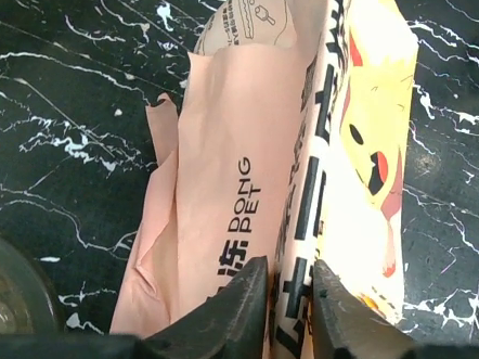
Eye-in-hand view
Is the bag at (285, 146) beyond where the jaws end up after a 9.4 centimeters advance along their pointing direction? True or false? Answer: false
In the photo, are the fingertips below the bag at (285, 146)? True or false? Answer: true
